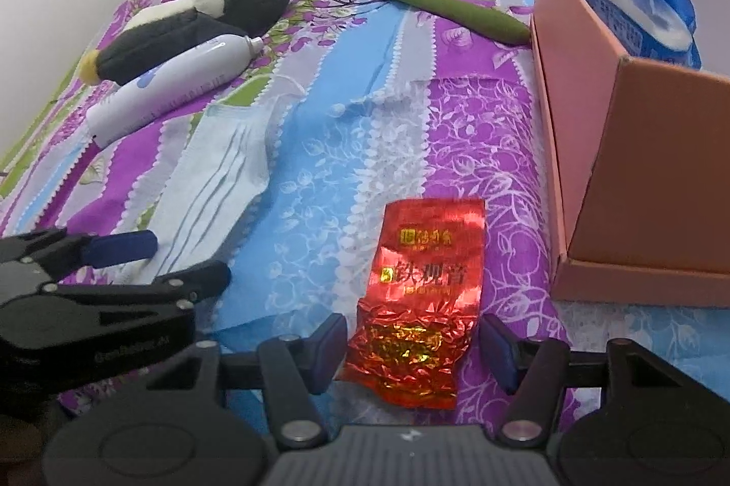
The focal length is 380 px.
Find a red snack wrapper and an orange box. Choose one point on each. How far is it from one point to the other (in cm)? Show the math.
Red snack wrapper: at (419, 308), depth ≈ 14.5 cm
Orange box: at (681, 175), depth ≈ 10.0 cm
Offset across the image ≈ 9.8 cm
Depth offset = 14.5 − 10.0 = 4.5 cm
Straight-line distance = √(offset across the image² + depth offset²) = √(9.8² + 4.5²) = 10.8 cm
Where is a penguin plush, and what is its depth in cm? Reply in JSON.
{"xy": [241, 1], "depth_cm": 38.7}
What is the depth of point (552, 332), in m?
0.156
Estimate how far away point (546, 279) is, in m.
0.168
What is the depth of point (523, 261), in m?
0.174
